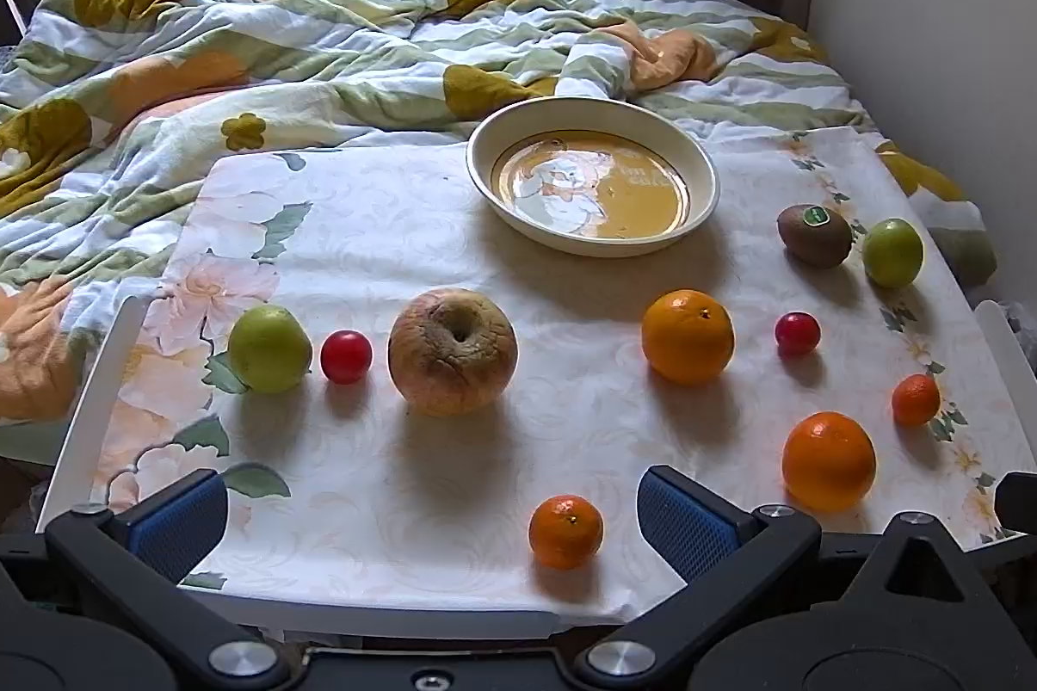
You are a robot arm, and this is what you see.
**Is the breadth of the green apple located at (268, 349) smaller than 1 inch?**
Nope

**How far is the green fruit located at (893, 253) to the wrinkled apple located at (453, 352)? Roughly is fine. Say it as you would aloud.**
Fourteen inches

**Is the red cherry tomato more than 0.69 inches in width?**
Yep

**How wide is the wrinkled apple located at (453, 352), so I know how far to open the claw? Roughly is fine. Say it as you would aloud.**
Three inches

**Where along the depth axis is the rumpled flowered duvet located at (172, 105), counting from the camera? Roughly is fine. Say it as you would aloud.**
Thirty-five inches

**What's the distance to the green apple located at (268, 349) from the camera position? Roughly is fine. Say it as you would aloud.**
Fourteen inches

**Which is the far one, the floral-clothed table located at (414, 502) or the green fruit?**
The green fruit

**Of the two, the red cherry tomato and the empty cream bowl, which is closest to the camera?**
The red cherry tomato

